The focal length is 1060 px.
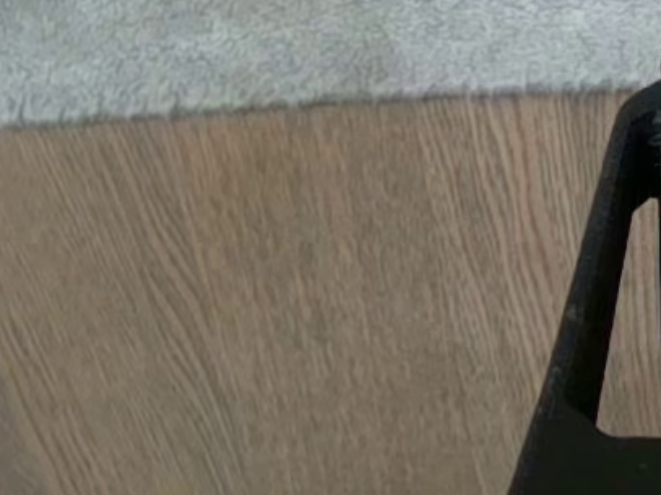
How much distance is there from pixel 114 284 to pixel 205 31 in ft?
0.52

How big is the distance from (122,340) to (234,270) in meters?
0.08

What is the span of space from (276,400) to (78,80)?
7.83 inches

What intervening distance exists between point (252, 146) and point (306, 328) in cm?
10.5

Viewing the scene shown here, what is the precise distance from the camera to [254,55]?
506mm

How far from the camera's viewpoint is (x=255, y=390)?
61.2 centimetres

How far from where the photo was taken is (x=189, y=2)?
0.50 meters

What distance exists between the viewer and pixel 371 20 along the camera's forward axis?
0.48 meters

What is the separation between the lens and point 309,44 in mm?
496

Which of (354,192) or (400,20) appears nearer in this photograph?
(400,20)

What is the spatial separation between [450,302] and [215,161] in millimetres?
137

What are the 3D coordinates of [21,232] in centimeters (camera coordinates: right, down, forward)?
(-15.2, -0.9, 59.9)

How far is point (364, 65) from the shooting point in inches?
19.42

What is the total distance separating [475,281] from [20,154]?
0.23 m

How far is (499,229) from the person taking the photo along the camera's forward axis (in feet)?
1.73

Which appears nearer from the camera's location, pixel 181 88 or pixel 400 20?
pixel 400 20

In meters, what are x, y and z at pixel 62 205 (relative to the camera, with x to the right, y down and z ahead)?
(-0.130, -0.023, 0.584)

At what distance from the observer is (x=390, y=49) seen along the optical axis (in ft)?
1.59

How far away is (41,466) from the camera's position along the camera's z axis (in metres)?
0.68

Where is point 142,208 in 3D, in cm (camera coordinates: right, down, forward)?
(-9.0, -2.1, 57.3)
